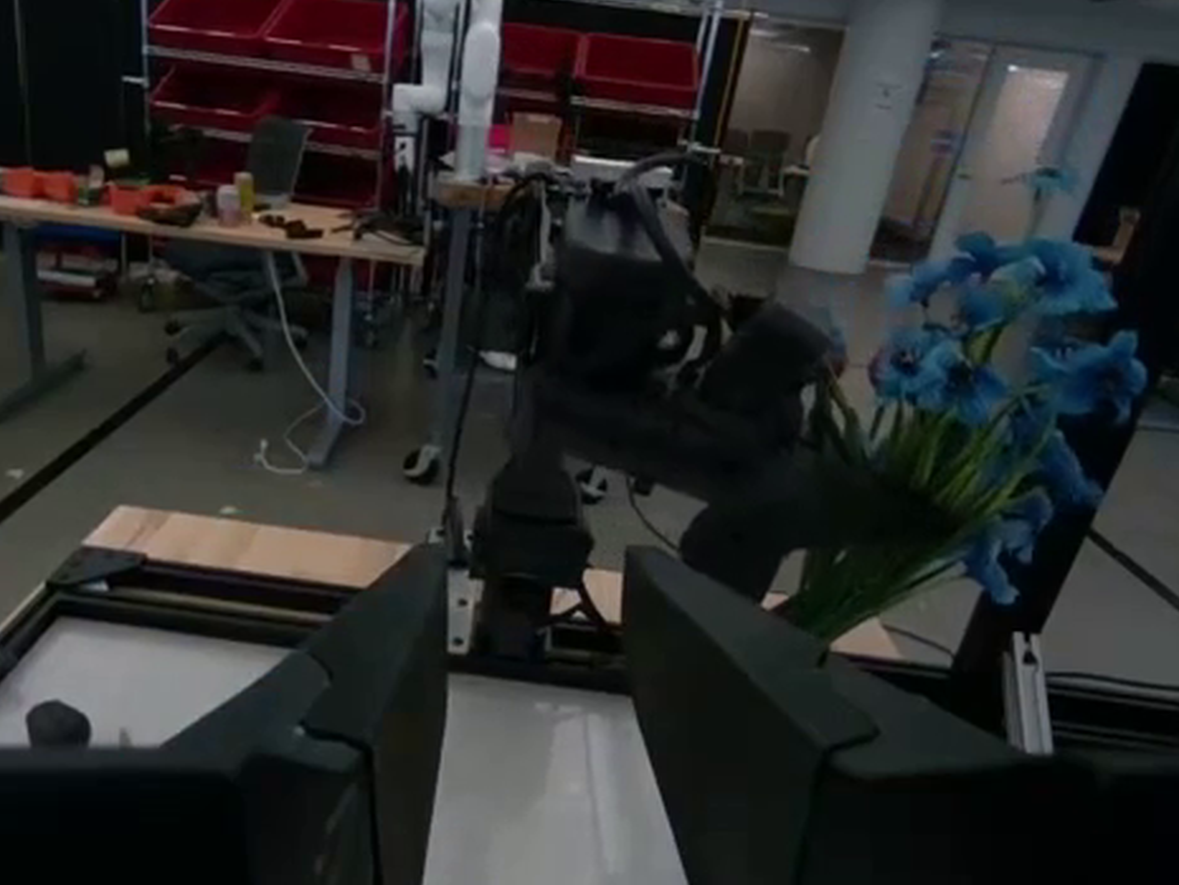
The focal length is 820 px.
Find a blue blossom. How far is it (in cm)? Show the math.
Pixel: (1076, 290)
Endpoints: (1067, 242), (1076, 313)
Span in pixels = sqrt((1076 - 1067)**2 + (313 - 242)**2) = 72 px
Real span ~ 3.0 cm
Depth = focal length * real span / span in pixels = 820 * 3.0 / 72 = 34.2 cm
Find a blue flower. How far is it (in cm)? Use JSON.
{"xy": [962, 386], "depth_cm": 34.6}
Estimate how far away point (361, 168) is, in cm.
369.5
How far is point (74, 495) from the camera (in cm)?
255.9
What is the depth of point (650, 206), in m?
0.40
